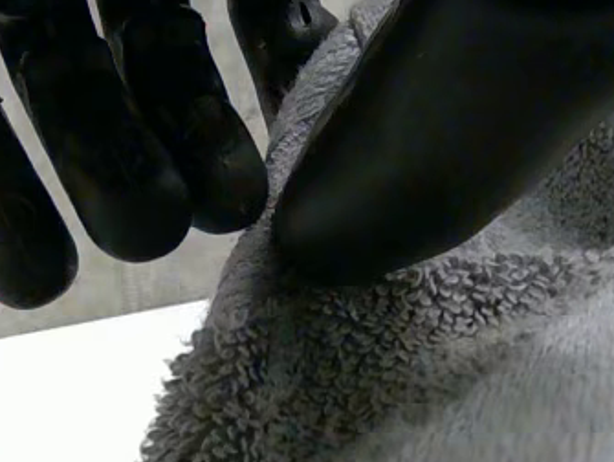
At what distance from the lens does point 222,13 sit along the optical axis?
65.0cm

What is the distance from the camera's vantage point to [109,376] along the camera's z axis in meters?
0.48

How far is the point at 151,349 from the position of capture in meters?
0.53

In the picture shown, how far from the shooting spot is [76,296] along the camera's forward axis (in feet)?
1.90

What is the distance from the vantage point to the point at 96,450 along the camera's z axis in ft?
1.29
